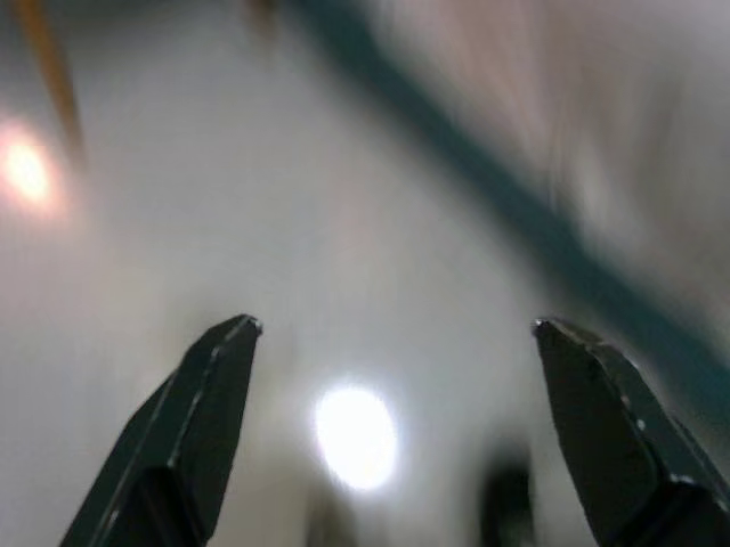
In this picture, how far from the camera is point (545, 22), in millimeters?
approx. 427 mm
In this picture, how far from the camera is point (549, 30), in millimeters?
approx. 430 mm
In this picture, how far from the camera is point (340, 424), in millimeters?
approx. 624 mm
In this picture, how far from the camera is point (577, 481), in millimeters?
approx. 88 mm
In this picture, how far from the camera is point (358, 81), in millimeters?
approx. 836 mm
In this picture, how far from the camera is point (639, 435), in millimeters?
approx. 70 mm
